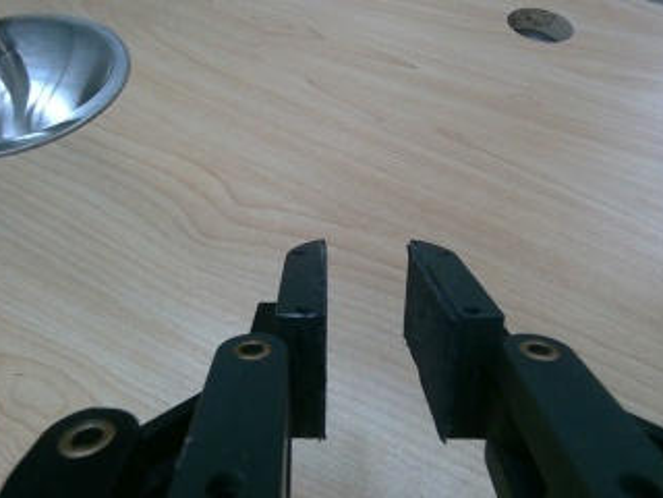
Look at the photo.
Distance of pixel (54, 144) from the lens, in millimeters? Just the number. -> 251
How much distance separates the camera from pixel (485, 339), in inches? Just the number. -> 2.9
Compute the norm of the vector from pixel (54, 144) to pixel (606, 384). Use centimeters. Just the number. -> 30.0
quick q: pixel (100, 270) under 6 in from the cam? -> no
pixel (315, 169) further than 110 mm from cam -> yes
